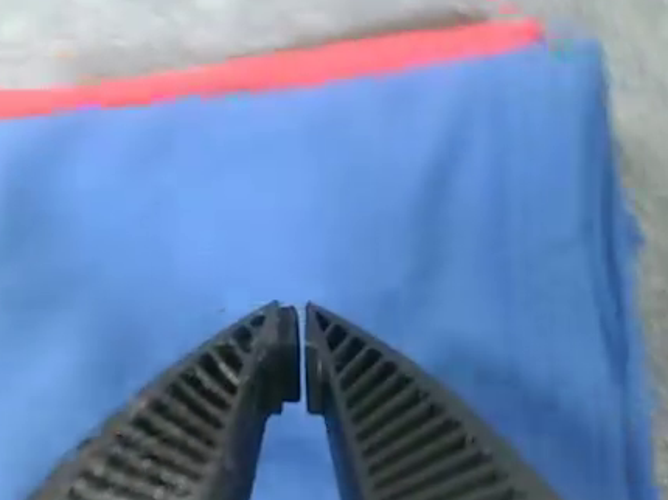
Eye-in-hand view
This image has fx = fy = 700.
- the surface at (x=362, y=207) vs the surface at (x=614, y=117), which is further away
- My answer is the surface at (x=614, y=117).
- depth of the surface at (x=157, y=45)
- Looks like 25.4 centimetres.
- Report the point-to-point distance between the surface at (x=157, y=45) and the surface at (x=173, y=28).
- Around 0.8 centimetres.
- Find the depth of the surface at (x=19, y=24).
- I'd estimate 26.0 centimetres.
- Estimate the distance between the camera and the surface at (x=344, y=353).
- 12.0 centimetres.
- the depth at the surface at (x=173, y=28)?
- Approximately 25.5 centimetres.
- Guess how far the surface at (x=437, y=486) is from the lens.
- About 9.0 centimetres.
